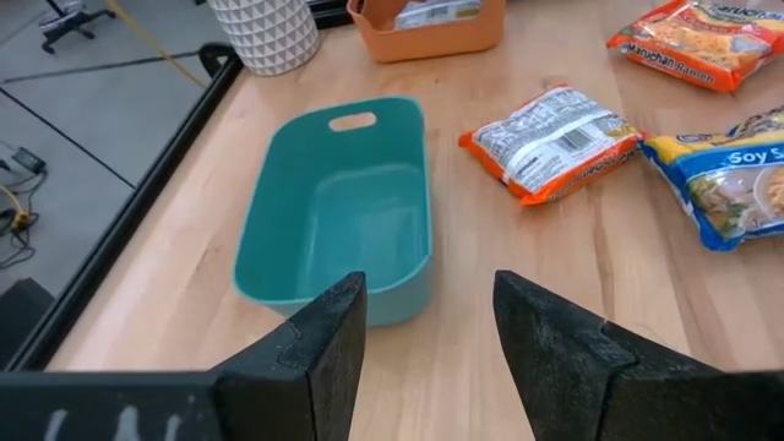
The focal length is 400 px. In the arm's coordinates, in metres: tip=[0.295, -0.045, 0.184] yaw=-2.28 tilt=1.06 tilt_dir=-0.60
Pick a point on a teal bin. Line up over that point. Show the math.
Teal bin: pixel (333, 233)
Going straight down, the gripper lands: below the picture
Gap right in the picture ~ -0.109 m
Gap up in the picture ~ 0.188 m
Picture right, in the arm's axes = (cos(yaw), sin(yaw)) = (cos(-2.28), sin(-2.28)) = (-0.651, -0.759)
Picture up, in the arm's axes = (-sin(yaw), cos(yaw)) = (0.759, -0.651)
Move = gap right * picture right + gap up * picture up = -0.109 * (-0.651, -0.759) + 0.188 * (0.759, -0.651) = (0.214, -0.040) m
New position = tip + move = (0.295, -0.045) + (0.214, -0.040) = (0.509, -0.085) m
Distance to move = sqrt(0.214**2 + (-0.040)**2) = 0.218 m
Already lined up (within 0.02 m)? 0.218 >= 0.02, so no
